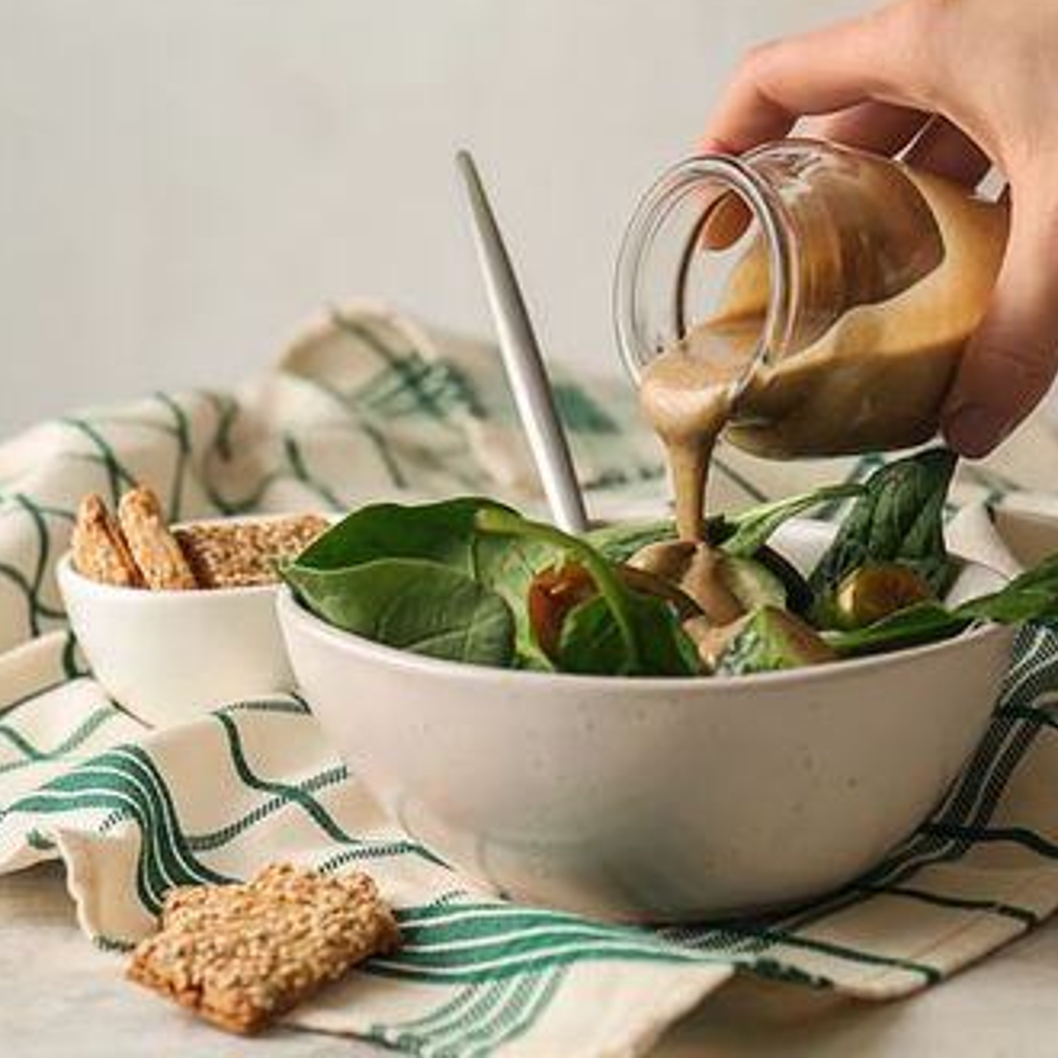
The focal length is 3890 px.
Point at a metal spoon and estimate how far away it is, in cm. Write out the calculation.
Pixel: (524, 360)
Edges: (463, 152), (575, 530)
Apparent size = sqrt((575 - 463)**2 + (530 - 152)**2) = 394 px
Physical size ~ 9.8 cm
Depth = focal length * physical size / apparent size = 3890 * 9.8 / 394 = 96.8 cm
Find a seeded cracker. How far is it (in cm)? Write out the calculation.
Pixel: (261, 944)
Edges: (129, 976), (389, 912)
Apparent size = sqrt((389 - 129)**2 + (976 - 912)**2) = 268 px
Physical size ~ 5.6 cm
Depth = focal length * physical size / apparent size = 3890 * 5.6 / 268 = 81.3 cm
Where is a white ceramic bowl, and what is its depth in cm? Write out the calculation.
Pixel: (658, 761)
Edges: (351, 761), (973, 748)
Apparent size = sqrt((973 - 351)**2 + (761 - 748)**2) = 622 px
Physical size ~ 12.9 cm
Depth = focal length * physical size / apparent size = 3890 * 12.9 / 622 = 80.7 cm
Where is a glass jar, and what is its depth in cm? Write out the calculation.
Pixel: (812, 290)
Edges: (620, 261), (982, 315)
Apparent size = sqrt((982 - 620)**2 + (315 - 261)**2) = 366 px
Physical size ~ 8.3 cm
Depth = focal length * physical size / apparent size = 3890 * 8.3 / 366 = 88.2 cm
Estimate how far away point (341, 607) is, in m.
0.828
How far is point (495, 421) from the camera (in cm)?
127.9
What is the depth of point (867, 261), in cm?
88.2
